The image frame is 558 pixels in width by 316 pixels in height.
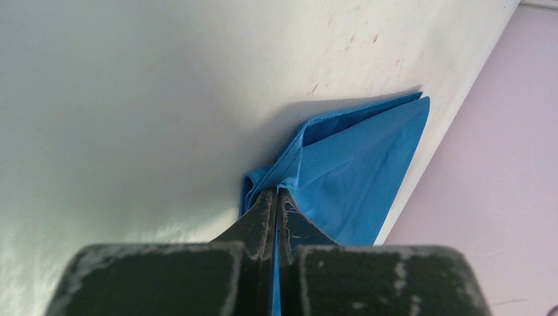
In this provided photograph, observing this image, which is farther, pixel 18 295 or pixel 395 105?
pixel 395 105

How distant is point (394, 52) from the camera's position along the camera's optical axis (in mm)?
191

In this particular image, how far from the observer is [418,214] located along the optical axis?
732mm

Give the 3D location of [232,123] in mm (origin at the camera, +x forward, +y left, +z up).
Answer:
(106, 18, 13)

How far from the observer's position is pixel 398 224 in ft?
2.52

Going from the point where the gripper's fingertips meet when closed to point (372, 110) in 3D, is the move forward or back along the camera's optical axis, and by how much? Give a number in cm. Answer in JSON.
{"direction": "forward", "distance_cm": 5.9}

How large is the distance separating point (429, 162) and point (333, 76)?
63.6cm

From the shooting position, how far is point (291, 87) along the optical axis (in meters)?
0.12

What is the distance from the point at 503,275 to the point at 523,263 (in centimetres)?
4.9

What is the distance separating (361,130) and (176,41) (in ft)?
0.49

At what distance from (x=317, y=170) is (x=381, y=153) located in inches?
5.07

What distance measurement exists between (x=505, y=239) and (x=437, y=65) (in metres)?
0.55

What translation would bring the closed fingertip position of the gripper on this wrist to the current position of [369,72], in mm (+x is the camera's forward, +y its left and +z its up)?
(27, -57, 72)

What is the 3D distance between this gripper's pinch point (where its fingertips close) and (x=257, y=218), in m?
0.05

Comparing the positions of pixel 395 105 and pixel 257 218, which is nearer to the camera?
pixel 257 218

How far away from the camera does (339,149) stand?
178 mm

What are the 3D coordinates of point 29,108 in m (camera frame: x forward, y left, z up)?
(0.059, 0.053, 0.011)

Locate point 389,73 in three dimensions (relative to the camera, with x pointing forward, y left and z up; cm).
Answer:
(20.3, -7.8, 6.2)

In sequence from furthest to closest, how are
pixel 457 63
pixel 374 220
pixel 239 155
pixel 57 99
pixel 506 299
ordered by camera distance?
pixel 506 299, pixel 457 63, pixel 374 220, pixel 239 155, pixel 57 99

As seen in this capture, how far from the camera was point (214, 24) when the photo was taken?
0.266 feet

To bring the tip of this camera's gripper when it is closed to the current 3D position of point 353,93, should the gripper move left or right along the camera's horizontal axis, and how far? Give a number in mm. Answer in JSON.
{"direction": "right", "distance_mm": 46}

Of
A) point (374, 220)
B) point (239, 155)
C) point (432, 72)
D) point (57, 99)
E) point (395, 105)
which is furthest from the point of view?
point (374, 220)

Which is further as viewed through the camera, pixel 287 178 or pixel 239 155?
pixel 287 178

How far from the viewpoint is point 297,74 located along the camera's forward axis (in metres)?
0.12

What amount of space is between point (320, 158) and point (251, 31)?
3.48 inches

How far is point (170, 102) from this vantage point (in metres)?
0.08

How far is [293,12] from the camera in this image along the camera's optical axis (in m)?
0.10
